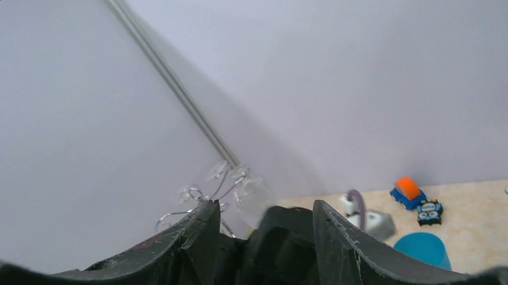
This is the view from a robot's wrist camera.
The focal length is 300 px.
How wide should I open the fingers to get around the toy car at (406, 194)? Approximately 0.079 m.
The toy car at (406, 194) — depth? Approximately 0.744 m.
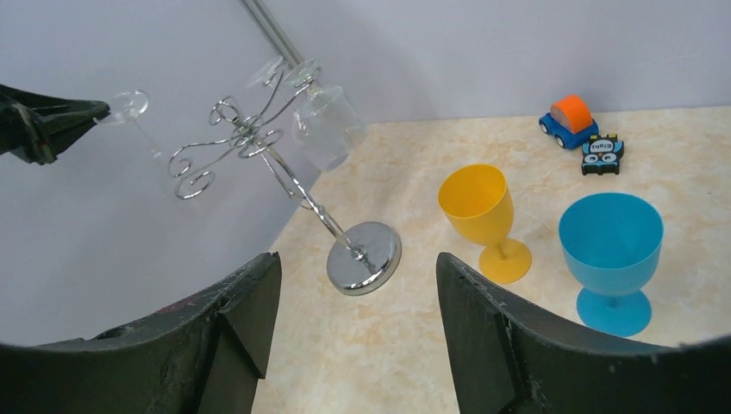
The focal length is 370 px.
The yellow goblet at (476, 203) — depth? Approximately 0.484 m.
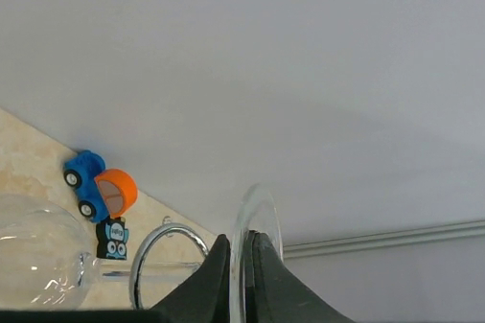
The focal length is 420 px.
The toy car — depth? Approximately 0.571 m.
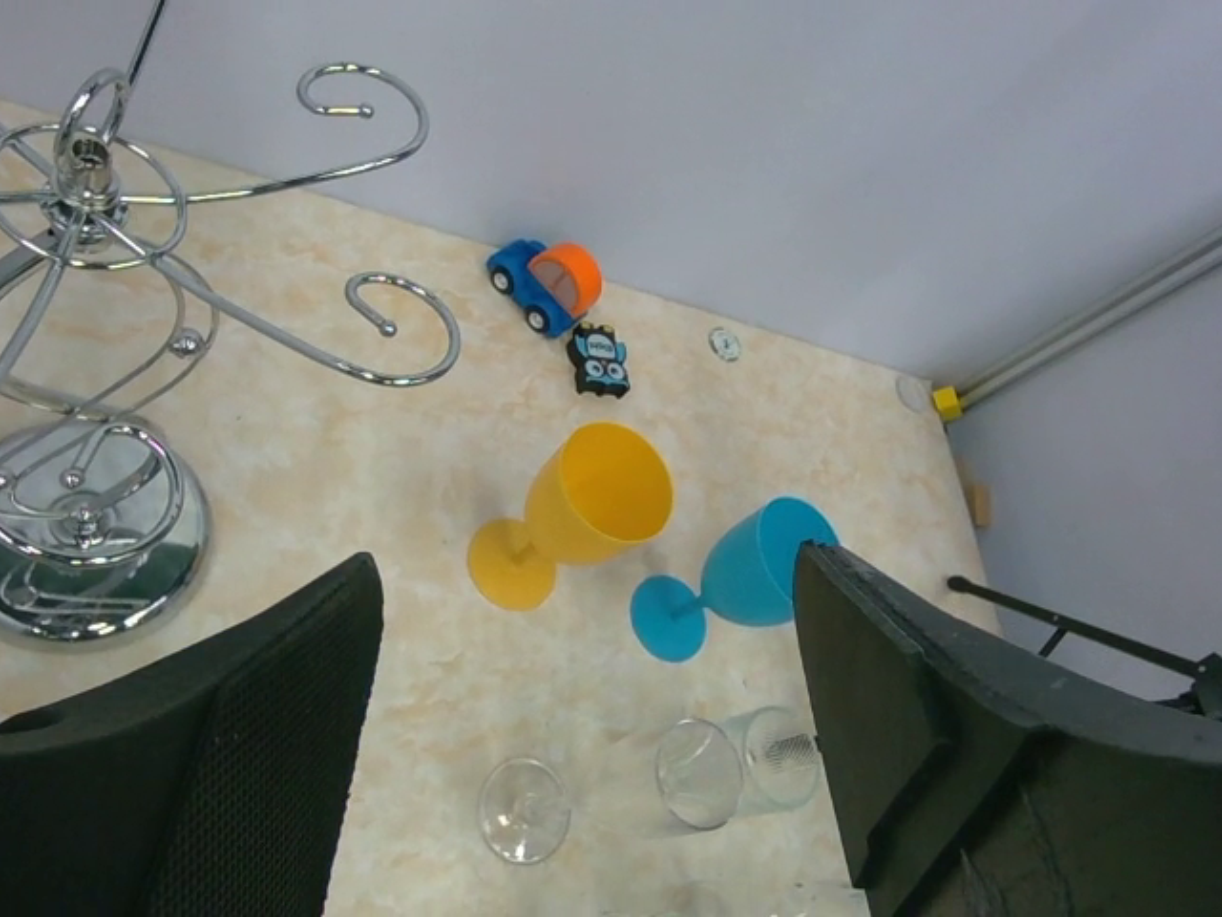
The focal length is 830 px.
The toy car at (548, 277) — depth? Approximately 0.734 m.
